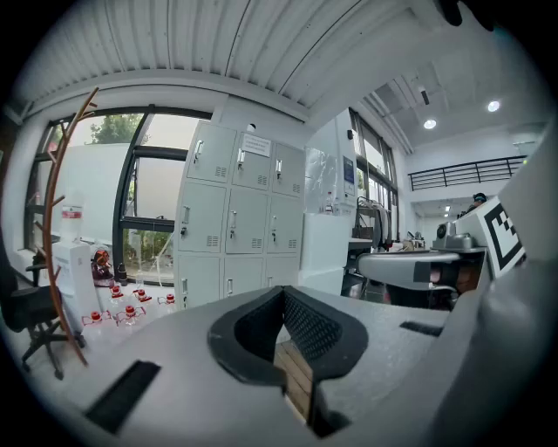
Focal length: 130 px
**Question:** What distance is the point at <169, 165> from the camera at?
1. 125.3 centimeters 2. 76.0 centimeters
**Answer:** 1

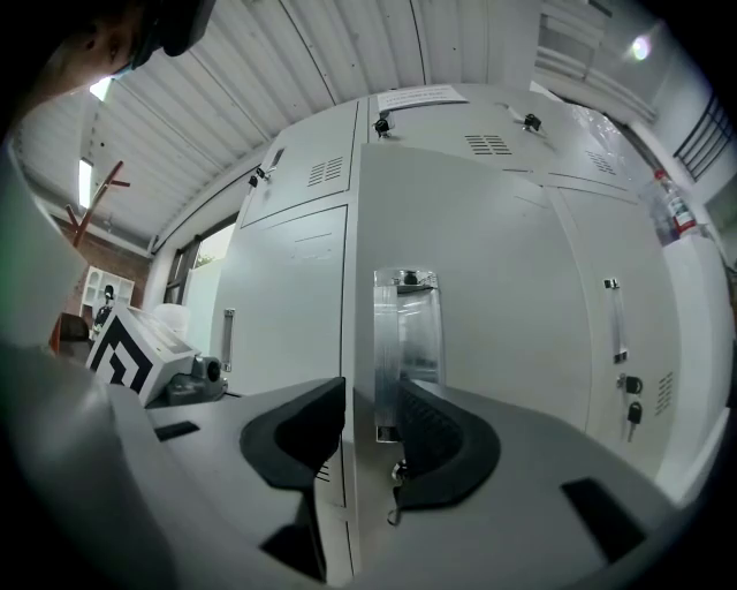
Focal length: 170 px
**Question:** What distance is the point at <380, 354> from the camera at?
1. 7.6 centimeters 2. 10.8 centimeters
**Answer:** 2

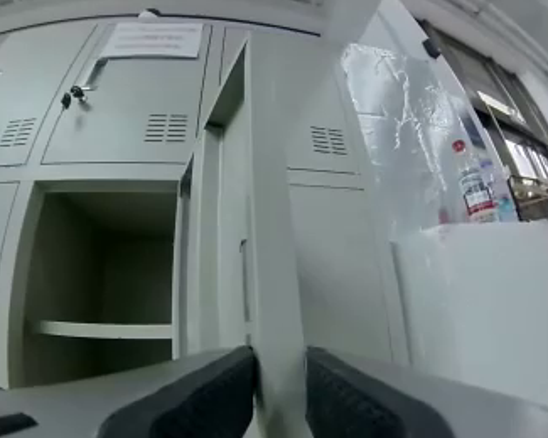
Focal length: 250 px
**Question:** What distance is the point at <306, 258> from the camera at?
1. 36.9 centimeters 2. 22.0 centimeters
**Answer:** 1

